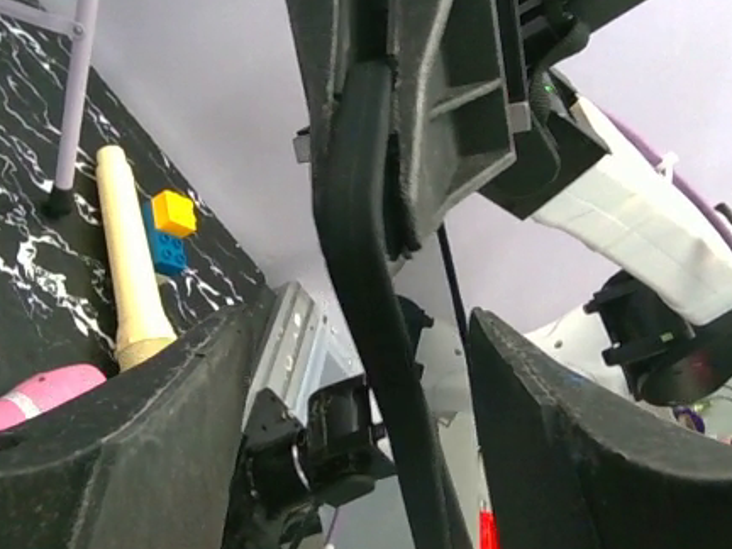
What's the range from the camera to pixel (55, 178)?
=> I'd say 20.6 in.
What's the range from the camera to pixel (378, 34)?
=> I'd say 7.7 in.
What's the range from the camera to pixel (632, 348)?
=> I'd say 18.2 in.
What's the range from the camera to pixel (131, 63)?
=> I'd say 27.7 in.
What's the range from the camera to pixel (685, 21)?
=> I'd say 24.5 in.
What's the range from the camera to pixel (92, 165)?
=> I'd say 24.1 in.
